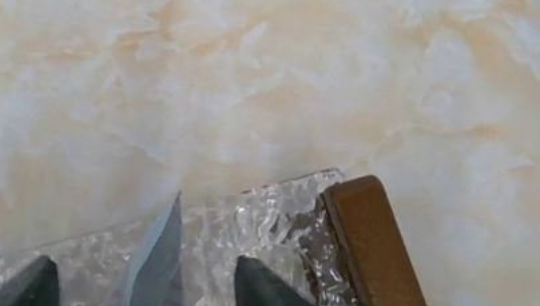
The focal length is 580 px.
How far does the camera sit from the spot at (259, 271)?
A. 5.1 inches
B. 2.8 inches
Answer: A
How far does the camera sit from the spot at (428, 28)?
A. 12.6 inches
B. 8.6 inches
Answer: A
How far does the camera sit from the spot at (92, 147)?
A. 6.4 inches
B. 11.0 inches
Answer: B
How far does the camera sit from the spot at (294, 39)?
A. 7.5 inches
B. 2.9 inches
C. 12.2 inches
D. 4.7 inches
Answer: C
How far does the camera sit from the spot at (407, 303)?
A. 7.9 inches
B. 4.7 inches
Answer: A
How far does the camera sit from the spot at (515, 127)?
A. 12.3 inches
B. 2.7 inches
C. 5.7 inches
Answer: A
